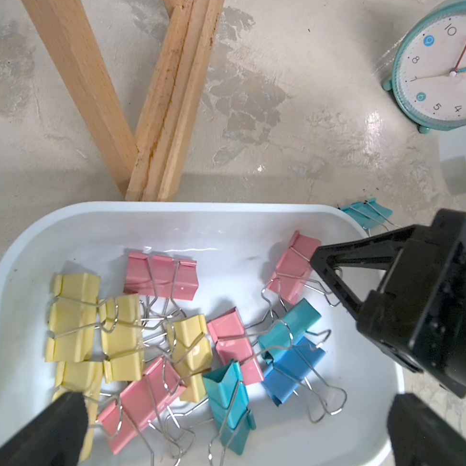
Prompt: Moving left or right — which one takes the gripper away from the blue clip near (299, 319)?
Response: left

Prompt: Quick one: down or up in the image to get the gripper clear of the wooden easel?
Response: down

Prompt: Can you tell me if the teal clip near (366, 211) is right or left of the wooden easel in this shot?
Response: right

Prompt: Using the blue clip near (299, 319) as the anchor, which vertical direction in the image is the teal clip near (366, 211)? Answer up or down.
Response: up

Prompt: Is the teal clip near (366, 211) at a larger or smaller distance from the camera than the wooden easel? Say farther or closer.
Response: farther

